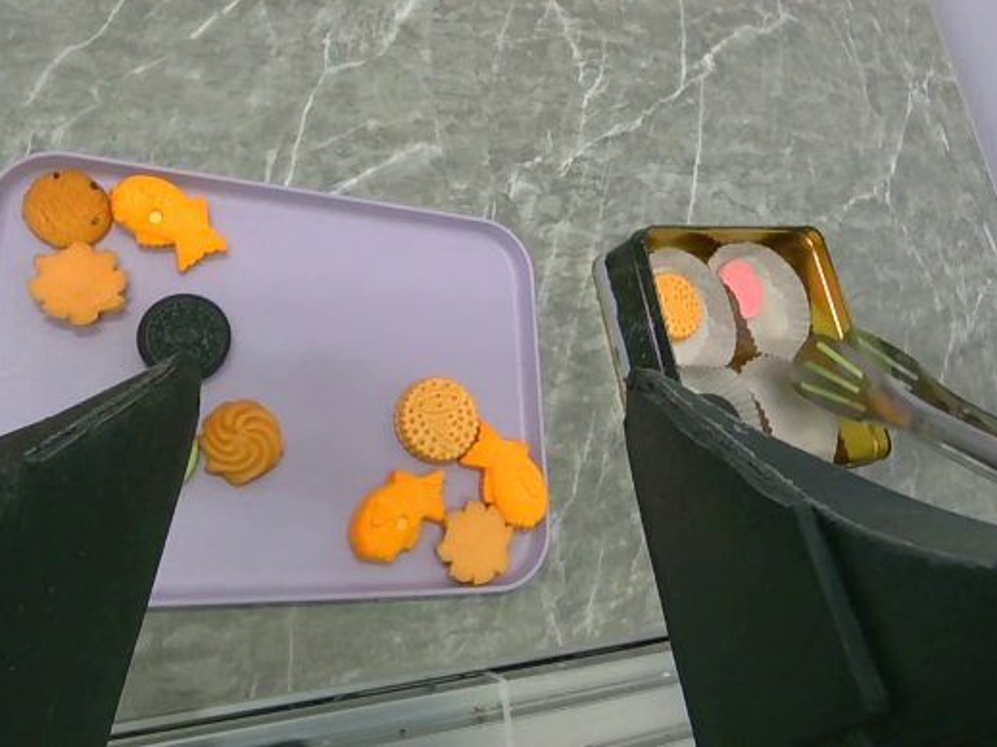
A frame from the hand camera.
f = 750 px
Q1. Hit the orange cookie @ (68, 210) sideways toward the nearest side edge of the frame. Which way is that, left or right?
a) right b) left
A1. b

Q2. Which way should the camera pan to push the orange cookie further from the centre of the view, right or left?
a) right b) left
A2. a

